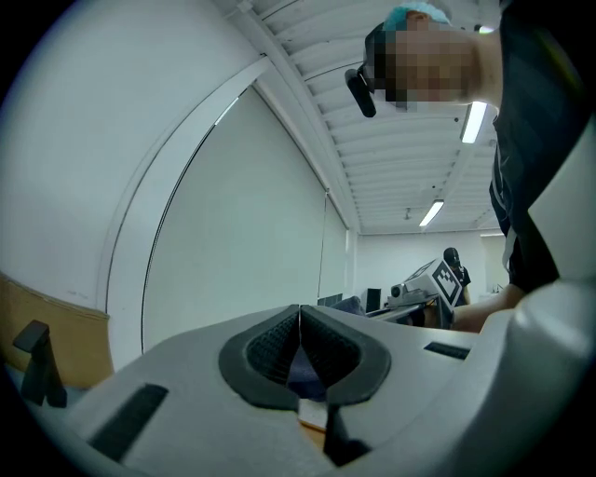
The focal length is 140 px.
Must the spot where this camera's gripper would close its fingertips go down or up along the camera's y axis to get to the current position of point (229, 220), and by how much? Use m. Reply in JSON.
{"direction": "up", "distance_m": 0.137}

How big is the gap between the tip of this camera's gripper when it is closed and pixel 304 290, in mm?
1468

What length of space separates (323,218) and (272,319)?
2.119 m

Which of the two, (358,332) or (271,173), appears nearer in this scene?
(358,332)

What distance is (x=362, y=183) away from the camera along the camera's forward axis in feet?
8.042

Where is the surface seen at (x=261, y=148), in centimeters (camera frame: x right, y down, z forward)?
(-27.7, -68.4, 99.0)

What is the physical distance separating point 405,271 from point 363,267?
1210 millimetres

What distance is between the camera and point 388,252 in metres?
3.689

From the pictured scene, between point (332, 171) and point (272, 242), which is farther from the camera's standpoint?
point (332, 171)

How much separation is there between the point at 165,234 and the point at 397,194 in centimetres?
336.6

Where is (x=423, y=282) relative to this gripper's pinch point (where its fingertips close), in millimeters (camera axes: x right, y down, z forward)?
(179, 17, 50)

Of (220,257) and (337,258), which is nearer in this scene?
(220,257)

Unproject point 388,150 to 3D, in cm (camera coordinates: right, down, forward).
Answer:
(132.9, -122.0, 162.6)

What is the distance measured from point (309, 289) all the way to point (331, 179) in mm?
1703

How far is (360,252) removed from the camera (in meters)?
4.020

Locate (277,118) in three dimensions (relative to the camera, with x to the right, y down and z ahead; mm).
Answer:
(-188, -1194, 1191)

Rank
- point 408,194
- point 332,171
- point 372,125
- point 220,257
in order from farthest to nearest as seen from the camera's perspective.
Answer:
point 408,194 → point 332,171 → point 372,125 → point 220,257

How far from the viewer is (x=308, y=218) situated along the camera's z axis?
1662mm

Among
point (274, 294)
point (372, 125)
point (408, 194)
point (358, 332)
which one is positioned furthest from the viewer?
point (408, 194)

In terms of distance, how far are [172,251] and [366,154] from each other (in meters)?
2.427

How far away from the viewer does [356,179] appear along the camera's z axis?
2.380 m

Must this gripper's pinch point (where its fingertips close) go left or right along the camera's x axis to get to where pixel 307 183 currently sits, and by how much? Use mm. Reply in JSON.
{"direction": "right", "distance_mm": 136}

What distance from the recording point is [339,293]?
9.073ft

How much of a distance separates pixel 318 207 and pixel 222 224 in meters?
1.473

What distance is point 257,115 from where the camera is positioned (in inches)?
36.91

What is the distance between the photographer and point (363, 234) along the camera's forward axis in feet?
13.790

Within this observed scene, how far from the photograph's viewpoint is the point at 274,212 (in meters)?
1.106
